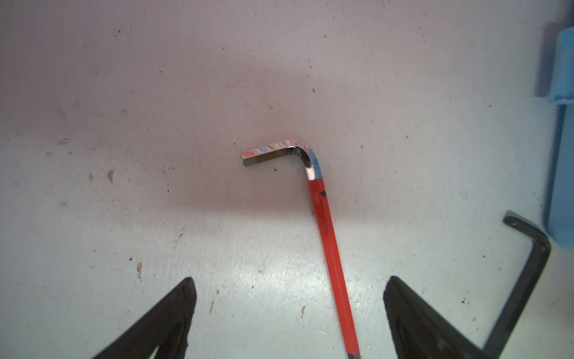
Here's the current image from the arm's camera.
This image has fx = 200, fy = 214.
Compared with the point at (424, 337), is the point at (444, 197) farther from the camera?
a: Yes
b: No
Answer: a
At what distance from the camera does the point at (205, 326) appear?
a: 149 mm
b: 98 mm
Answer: a
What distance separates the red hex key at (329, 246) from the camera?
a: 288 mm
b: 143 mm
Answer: b
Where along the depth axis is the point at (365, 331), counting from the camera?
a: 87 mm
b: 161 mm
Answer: b
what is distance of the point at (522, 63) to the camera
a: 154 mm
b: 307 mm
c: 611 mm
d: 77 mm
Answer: a
